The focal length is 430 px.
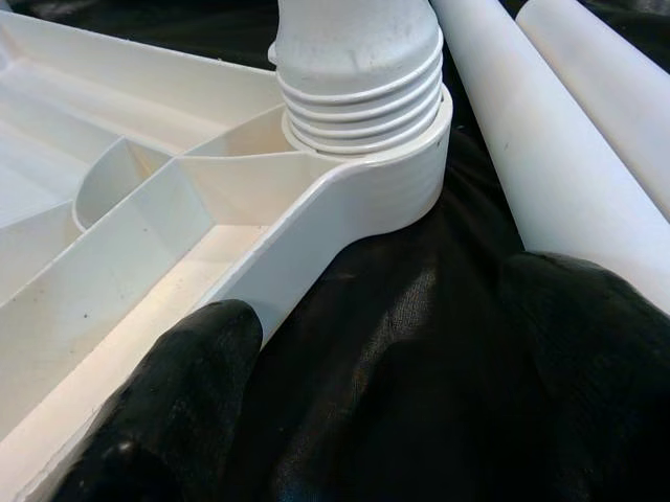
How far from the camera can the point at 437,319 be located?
0.413 feet

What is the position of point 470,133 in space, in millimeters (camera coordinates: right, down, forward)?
(59, -50, 186)

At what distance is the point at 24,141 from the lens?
0.784 feet

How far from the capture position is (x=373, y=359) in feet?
0.387

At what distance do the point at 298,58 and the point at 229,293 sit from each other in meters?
0.063

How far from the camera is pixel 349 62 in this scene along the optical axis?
10.5 centimetres

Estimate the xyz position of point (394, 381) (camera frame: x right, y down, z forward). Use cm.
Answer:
(1.6, 3.6, 11.4)

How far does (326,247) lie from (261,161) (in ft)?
0.132

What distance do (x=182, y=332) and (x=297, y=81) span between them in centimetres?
7.0

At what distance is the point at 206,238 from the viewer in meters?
0.175

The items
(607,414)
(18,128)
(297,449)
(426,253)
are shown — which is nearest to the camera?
(607,414)

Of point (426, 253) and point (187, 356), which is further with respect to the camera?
point (426, 253)

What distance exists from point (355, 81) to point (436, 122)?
0.112 feet

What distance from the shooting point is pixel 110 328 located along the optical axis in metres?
0.147

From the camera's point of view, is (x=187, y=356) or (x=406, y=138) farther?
(x=406, y=138)

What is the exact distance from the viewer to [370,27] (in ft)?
0.339

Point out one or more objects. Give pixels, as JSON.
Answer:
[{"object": "loose legs", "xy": [544, 135]}]

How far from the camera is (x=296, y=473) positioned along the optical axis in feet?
0.326
